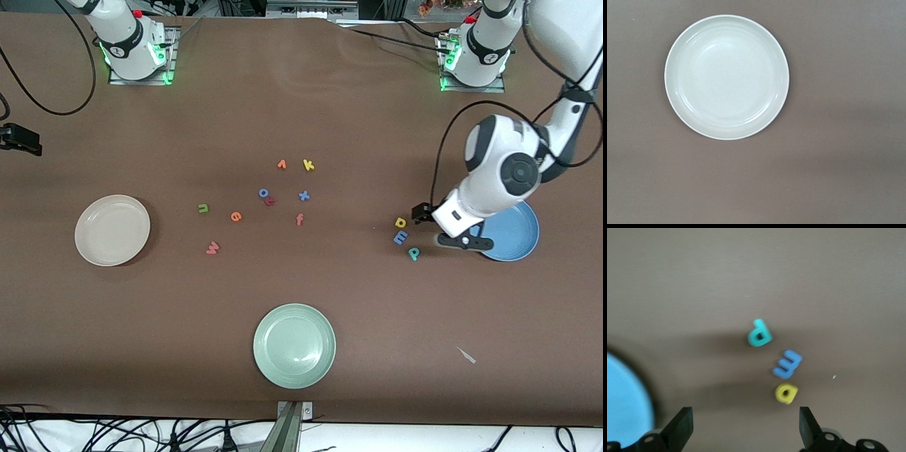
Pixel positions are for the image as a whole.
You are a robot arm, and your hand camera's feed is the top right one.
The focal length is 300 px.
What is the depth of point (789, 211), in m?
0.584
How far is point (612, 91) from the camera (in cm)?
50.7
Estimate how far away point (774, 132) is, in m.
0.530
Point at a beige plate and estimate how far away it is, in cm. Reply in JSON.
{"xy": [726, 77], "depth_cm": 49.5}
